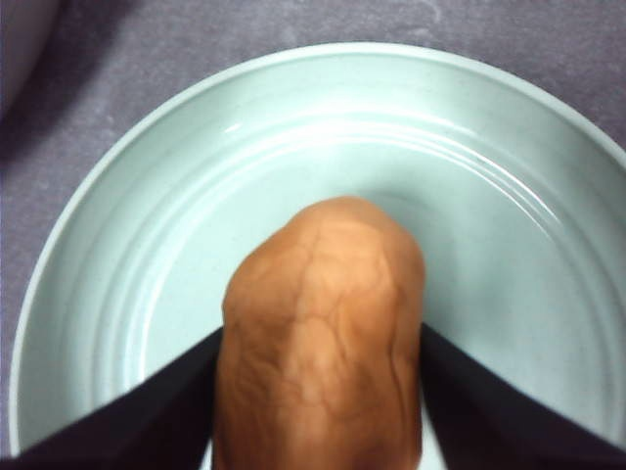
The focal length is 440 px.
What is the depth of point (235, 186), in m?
0.155
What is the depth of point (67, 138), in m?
0.178
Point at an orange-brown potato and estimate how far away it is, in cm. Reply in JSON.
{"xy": [316, 392], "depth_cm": 8.1}
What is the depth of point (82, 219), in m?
0.144
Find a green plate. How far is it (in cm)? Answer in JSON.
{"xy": [507, 185], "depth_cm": 13.9}
